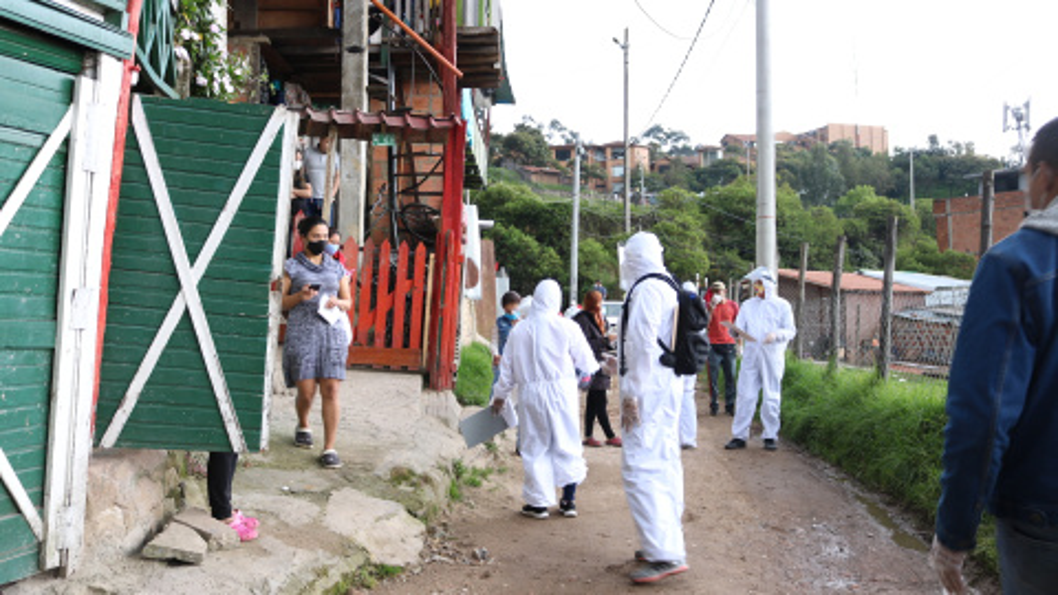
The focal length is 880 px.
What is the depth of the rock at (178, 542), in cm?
397.8
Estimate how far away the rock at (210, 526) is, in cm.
424.6
